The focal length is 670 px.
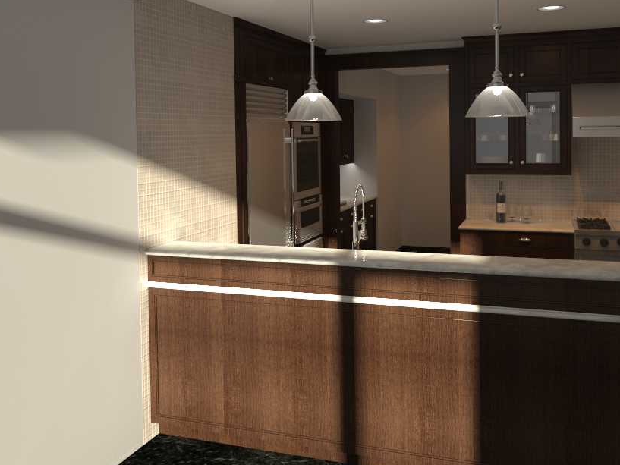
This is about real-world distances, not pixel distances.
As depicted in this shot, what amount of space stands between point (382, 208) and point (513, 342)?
19.2 feet

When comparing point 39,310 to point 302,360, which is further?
point 302,360

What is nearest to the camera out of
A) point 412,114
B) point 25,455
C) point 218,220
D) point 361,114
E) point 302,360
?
point 25,455

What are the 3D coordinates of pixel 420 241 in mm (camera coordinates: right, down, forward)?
(1677, 129, 10254)

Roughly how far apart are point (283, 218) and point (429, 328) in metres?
2.63

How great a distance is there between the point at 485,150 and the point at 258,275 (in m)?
3.20

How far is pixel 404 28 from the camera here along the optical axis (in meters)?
5.38

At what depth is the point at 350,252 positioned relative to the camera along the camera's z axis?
3631 mm

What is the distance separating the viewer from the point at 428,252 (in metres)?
9.76

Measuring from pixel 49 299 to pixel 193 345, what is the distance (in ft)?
3.14

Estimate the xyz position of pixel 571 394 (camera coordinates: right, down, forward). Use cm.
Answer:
(119, 73, 319)

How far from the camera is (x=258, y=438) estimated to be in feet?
12.3

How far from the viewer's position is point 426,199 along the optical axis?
33.3ft

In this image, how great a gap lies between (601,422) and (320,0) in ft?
9.27

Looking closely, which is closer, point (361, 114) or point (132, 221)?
point (132, 221)

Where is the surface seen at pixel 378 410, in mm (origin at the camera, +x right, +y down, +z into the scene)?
(343, 886, 3513)

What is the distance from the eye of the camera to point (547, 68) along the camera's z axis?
5765mm

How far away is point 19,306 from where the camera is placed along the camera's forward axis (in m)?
2.93

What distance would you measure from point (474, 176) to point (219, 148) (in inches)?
111

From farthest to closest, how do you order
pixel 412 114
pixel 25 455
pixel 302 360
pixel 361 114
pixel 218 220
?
pixel 412 114 > pixel 361 114 > pixel 218 220 > pixel 302 360 > pixel 25 455

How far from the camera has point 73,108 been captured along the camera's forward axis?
10.4ft

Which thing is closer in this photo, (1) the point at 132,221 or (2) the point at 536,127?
(1) the point at 132,221

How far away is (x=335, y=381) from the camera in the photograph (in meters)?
3.57
